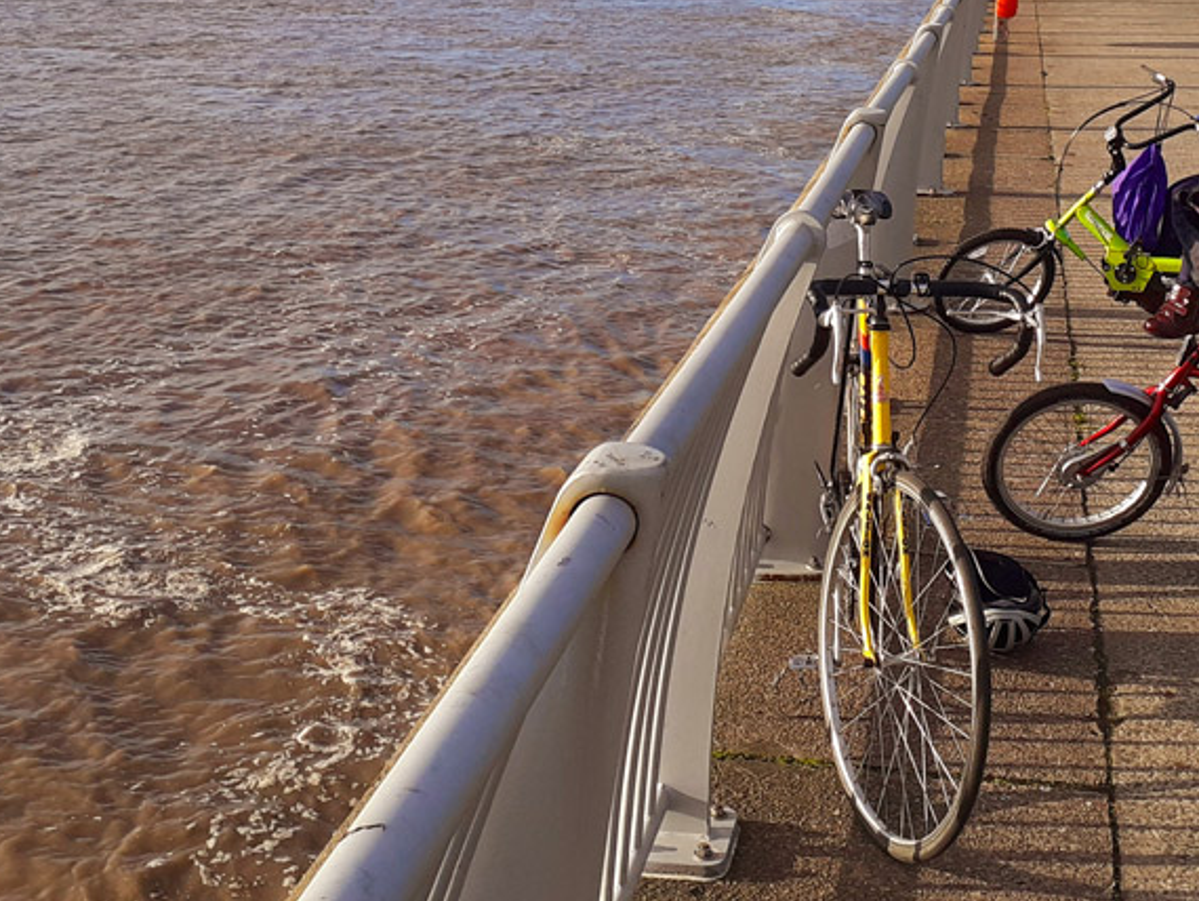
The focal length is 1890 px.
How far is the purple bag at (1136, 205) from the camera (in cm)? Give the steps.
Endpoints: (1150, 143), (1145, 252)
Real size ≈ 38.7 cm
Size in the image = √((1150 - 1145)² + (252 - 143)²) = 109 px
Depth = focal length · real size / size in the image = 1890 · 38.7 / 109 = 671.0 cm
